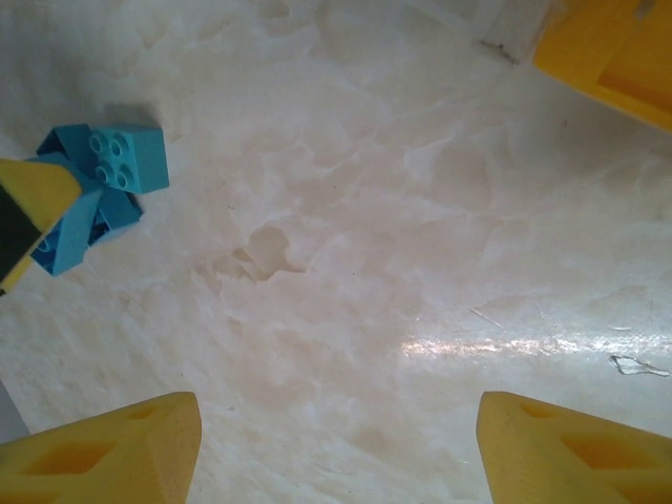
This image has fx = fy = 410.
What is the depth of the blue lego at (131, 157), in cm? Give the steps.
Real size ≈ 3.6 cm
Opposite edges: (98, 162), (165, 154)
Apparent size = √((165 - 98)² + (162 - 154)²) = 67 px
Depth = focal length · real size / apparent size = 410 · 3.6 / 67 = 22.0 cm
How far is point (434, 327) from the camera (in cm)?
17.8
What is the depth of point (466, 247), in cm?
15.8
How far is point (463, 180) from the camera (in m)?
0.149
